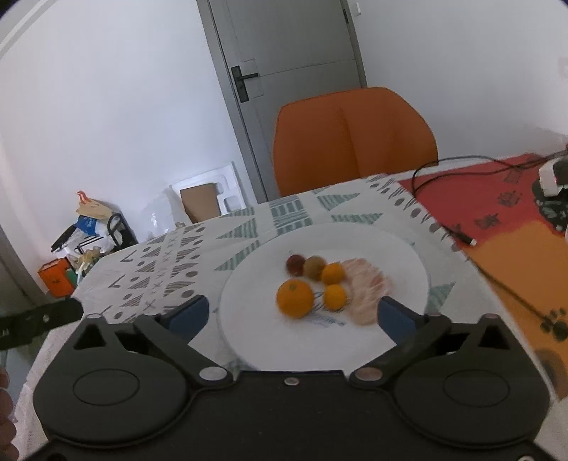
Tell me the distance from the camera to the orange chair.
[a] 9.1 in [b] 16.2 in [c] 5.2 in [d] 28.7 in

d

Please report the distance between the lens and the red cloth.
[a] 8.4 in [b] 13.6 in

b

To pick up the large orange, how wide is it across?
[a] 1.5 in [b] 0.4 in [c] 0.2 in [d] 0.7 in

a

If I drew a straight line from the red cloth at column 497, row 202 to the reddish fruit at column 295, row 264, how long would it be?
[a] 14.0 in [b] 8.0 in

a

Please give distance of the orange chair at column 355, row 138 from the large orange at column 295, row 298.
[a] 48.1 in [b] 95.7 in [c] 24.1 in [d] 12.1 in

c

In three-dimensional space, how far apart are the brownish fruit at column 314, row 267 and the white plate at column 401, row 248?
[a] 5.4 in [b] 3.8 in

b

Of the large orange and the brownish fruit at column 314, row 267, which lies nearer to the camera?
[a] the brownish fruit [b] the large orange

b

